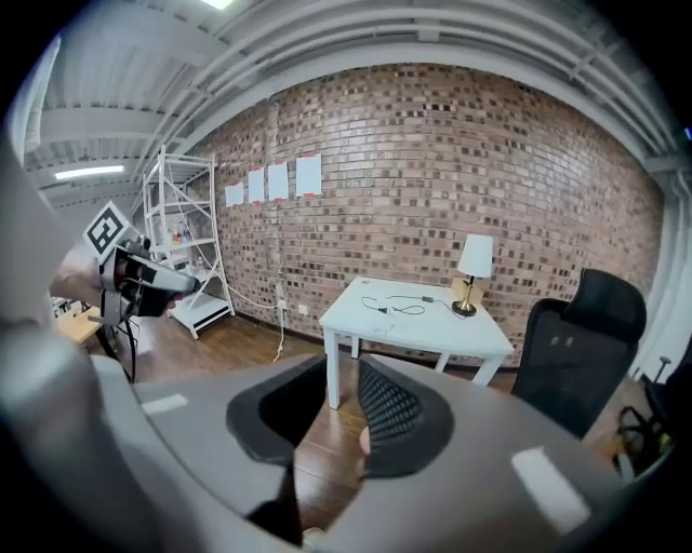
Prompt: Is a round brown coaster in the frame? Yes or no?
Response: no

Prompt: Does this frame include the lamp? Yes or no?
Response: yes

